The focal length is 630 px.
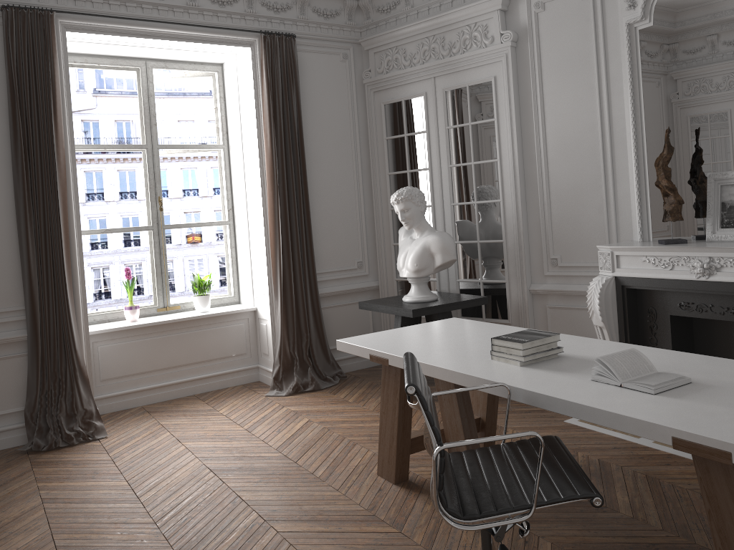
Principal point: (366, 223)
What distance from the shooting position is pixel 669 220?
13.2 feet

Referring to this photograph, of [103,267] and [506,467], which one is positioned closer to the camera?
[506,467]

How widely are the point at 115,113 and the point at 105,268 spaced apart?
6.65ft

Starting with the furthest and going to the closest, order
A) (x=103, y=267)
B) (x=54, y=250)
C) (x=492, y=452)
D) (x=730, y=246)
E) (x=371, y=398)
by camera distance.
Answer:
(x=103, y=267) > (x=371, y=398) > (x=54, y=250) > (x=730, y=246) > (x=492, y=452)

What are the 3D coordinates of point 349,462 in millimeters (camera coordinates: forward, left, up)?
(3774, 105, -1423)

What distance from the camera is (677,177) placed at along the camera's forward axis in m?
4.20

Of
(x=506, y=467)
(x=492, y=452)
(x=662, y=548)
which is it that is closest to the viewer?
(x=506, y=467)

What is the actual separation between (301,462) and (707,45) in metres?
3.61

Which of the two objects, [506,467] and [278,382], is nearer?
[506,467]

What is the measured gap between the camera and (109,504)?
342cm

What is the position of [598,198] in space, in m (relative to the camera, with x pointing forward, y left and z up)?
(4.71, -1.72, 0.19)

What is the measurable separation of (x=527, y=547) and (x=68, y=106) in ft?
13.9

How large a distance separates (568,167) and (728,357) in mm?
1706

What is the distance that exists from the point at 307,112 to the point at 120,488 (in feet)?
11.4

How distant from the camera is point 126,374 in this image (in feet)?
17.3

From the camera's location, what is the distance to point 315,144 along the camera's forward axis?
19.3 feet

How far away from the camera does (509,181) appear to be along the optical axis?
5134mm

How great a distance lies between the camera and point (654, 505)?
2.99 metres

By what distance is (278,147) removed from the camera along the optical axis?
5.55 metres

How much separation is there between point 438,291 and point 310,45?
100 inches

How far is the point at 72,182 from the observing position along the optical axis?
4739mm

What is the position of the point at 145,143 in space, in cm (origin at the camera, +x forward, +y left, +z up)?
(570, 199, 72)

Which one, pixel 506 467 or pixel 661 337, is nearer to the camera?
pixel 506 467
